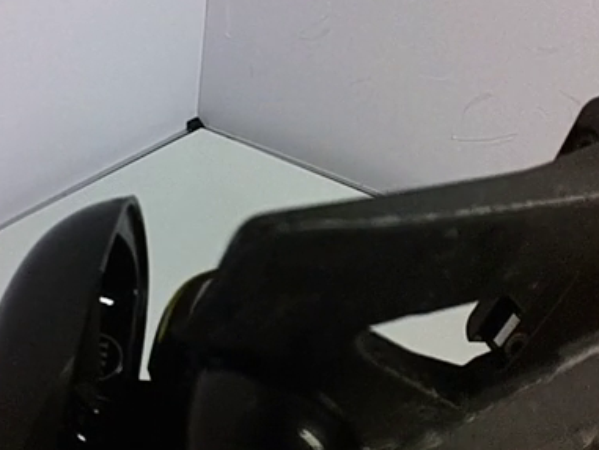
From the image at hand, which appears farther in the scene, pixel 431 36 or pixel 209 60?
pixel 209 60

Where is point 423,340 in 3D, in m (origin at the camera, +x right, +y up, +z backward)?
(0.138, -0.128, -0.576)

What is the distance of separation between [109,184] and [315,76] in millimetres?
355

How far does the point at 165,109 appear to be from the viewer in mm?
853

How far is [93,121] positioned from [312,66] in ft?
1.122

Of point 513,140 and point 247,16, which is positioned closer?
point 513,140

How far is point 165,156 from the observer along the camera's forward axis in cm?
80.9

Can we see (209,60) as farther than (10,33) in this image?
Yes

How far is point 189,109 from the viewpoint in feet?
2.991

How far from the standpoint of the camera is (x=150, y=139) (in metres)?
0.847

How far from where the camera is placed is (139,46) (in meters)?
0.728

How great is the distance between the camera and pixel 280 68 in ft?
2.717

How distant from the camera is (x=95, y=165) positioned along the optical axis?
75.2 cm

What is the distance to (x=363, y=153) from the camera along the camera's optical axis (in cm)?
83.5

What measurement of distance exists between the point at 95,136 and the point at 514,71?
0.600 m

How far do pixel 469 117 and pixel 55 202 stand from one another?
0.590m

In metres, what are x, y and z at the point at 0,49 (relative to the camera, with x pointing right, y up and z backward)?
(-0.338, 0.197, -0.517)

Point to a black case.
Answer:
[36,442]
